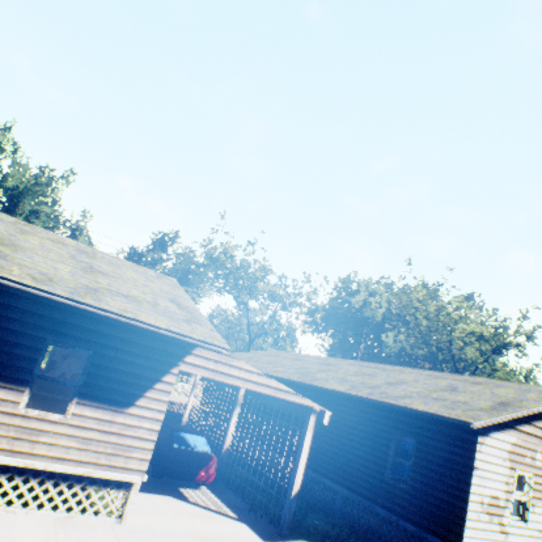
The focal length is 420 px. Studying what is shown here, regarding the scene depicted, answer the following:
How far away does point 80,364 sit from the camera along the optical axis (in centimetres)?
1838

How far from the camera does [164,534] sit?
9.62m

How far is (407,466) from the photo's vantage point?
79.9 ft

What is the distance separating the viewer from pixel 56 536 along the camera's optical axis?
26.7ft

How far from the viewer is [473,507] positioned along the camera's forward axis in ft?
38.9

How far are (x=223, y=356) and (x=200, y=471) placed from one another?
527 centimetres

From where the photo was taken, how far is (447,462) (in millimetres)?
12731

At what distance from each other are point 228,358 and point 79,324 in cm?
386

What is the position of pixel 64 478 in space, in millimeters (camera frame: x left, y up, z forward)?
(4567, -4621, 9090)

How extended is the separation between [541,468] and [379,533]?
577 cm

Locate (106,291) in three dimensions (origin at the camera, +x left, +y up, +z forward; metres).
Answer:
(3.91, -0.52, 9.90)

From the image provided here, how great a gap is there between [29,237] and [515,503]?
76.4 ft

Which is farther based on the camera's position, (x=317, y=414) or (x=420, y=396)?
(x=420, y=396)

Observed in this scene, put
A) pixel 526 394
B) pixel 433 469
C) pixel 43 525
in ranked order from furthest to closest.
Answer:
1. pixel 526 394
2. pixel 433 469
3. pixel 43 525

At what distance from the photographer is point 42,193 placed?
76.1 metres

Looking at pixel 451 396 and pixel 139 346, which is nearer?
pixel 139 346

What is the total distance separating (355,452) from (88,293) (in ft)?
38.7

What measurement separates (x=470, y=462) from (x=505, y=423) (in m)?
1.91

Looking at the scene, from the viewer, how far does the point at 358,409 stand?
16536 millimetres

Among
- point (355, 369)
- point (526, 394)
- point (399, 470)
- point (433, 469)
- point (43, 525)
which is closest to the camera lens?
point (43, 525)

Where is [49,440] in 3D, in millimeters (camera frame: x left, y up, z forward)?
(4816, -3705, 8923)

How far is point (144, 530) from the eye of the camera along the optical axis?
9.53 meters

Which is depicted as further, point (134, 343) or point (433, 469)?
point (433, 469)
